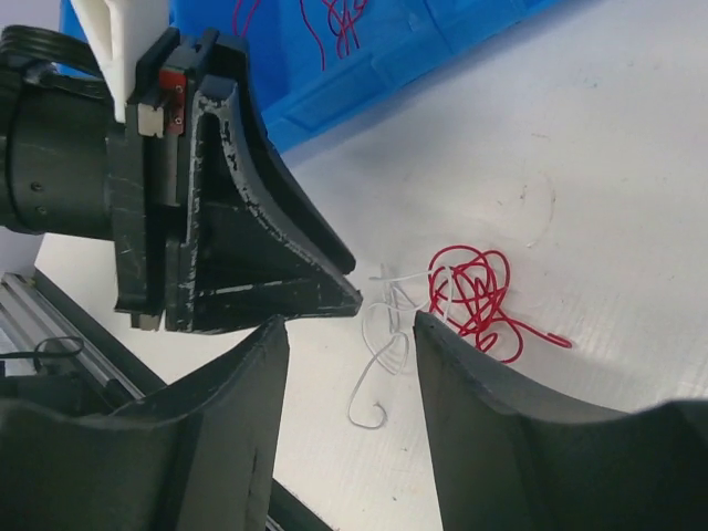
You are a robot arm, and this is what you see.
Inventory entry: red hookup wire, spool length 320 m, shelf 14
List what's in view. A black gripper, two dark fingers at the bottom edge, a blue bin, red and white cords or wires, and a white work surface.
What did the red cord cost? Can't tell from a photo.
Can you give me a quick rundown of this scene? A black robot gripper with scuffed edges reaches in from the left over a white work surface, with two dark gripper fingers along the bottom edge. A tangled red cord or wire lies on the surface next to a looser white one. A blue bin at the top holds more red strands.
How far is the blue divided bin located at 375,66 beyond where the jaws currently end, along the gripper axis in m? 0.175 metres from the fingertips.
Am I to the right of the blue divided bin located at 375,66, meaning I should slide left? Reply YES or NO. NO
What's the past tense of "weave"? Usually "wove".
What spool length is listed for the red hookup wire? The listed spool length is 320 m.
